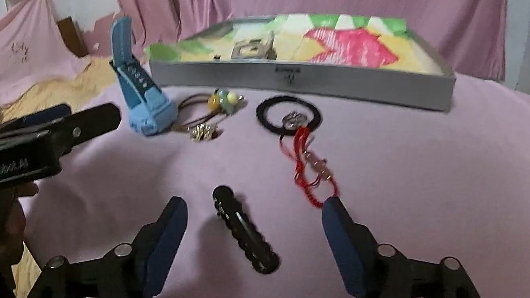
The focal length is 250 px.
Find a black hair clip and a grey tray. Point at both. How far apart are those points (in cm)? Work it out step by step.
Black hair clip: pixel (245, 234), depth ≈ 12.2 cm
Grey tray: pixel (331, 85), depth ≈ 21.4 cm
Gap across the image ≈ 12.3 cm
Depth gap = 21.4 − 12.2 = 9.2 cm
Distance = √(gap across the image² + depth gap²) = √(12.3² + 9.2²) = 15.4 cm
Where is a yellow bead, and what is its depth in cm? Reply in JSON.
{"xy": [214, 102], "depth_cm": 21.9}
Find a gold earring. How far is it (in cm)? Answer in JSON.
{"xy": [202, 131], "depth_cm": 19.9}
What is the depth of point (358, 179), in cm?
14.5
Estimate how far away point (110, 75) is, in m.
1.44
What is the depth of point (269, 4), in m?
0.93
